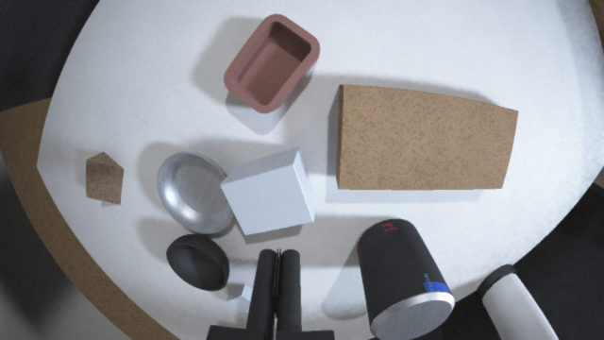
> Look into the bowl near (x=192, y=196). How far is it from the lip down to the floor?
1.9 cm
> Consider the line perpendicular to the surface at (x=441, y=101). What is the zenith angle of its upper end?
0°
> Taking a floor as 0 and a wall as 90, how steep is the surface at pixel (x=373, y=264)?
90°
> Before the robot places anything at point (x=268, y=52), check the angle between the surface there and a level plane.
0°
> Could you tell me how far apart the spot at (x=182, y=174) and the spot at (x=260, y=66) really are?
13.8 cm
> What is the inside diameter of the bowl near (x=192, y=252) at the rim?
7.6 cm
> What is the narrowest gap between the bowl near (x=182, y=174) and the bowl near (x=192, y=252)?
1.0 cm
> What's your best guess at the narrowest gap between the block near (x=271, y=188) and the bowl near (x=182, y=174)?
0.4 cm
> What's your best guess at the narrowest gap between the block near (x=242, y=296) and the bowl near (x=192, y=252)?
3.3 cm
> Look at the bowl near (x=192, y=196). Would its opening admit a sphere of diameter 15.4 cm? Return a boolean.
False
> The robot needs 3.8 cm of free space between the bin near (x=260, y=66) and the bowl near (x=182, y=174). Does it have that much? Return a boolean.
True
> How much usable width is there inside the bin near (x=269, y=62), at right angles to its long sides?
4.0 cm
